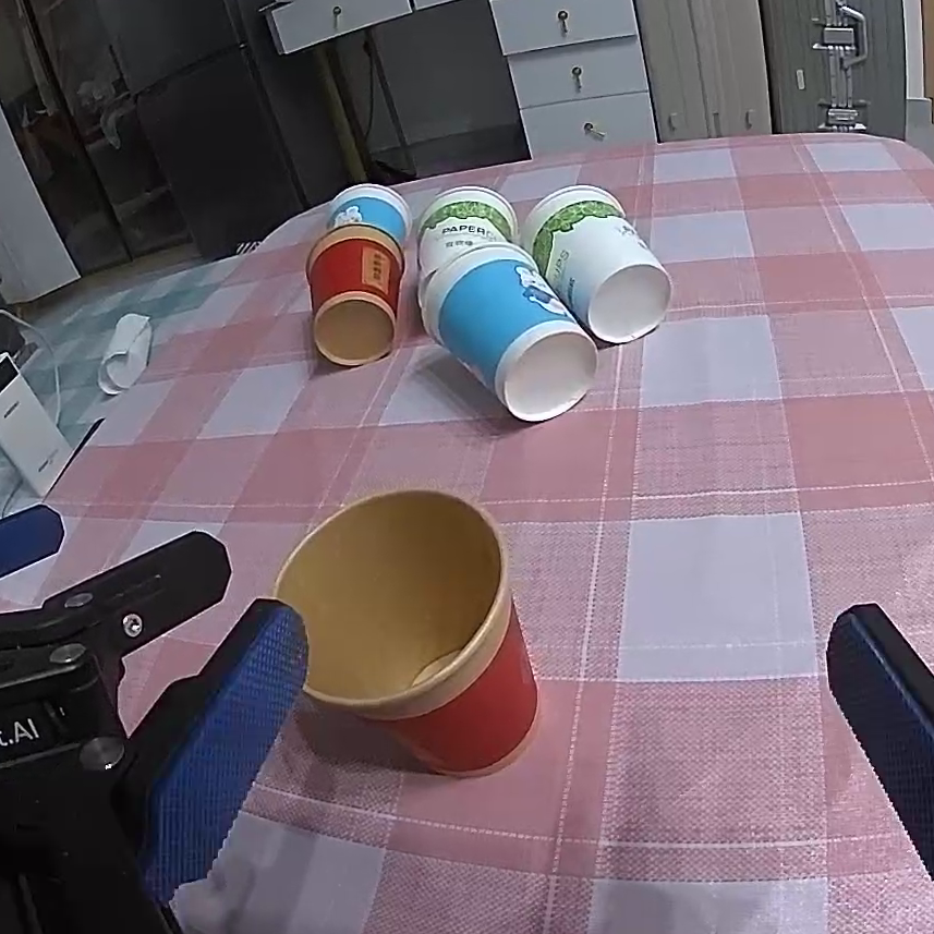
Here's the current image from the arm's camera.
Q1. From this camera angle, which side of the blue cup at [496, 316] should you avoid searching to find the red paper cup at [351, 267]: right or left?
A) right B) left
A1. A

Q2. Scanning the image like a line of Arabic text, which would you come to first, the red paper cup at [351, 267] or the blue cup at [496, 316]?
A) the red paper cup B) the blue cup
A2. B

